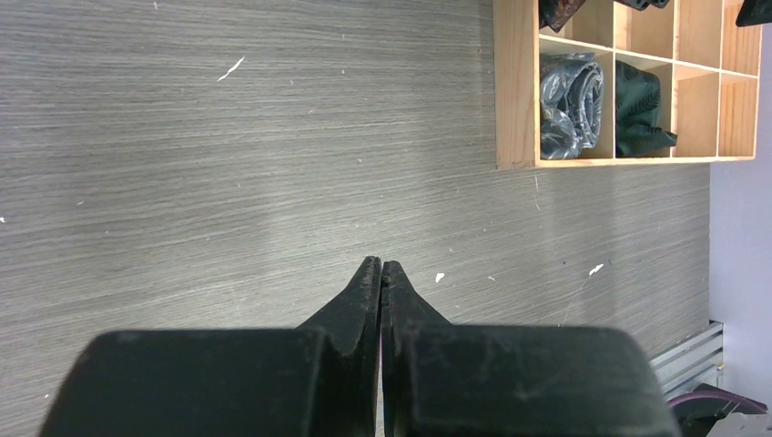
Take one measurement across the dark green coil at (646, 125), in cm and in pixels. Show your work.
True size ≈ 8.6 cm
Opposite edges: (646, 72), (646, 154)
Size in pixels = 154 - 72 = 82 px
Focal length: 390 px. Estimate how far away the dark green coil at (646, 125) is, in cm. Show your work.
Depth = focal length · true size / size in pixels = 390 · 8.6 / 82 = 40.9 cm
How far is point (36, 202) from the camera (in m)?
0.226
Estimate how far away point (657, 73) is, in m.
0.433
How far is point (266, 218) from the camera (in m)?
0.288
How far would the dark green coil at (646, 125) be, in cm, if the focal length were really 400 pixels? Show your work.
Depth = focal length · true size / size in pixels = 400 · 8.6 / 82 = 42.0 cm
